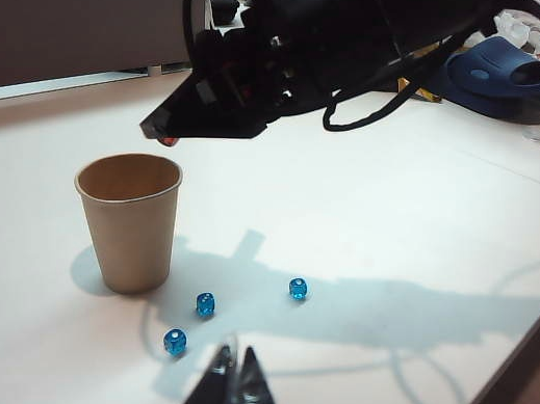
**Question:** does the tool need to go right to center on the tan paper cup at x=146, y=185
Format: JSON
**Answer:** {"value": false}

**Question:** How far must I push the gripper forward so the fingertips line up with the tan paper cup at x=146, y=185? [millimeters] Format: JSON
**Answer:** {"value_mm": 273}

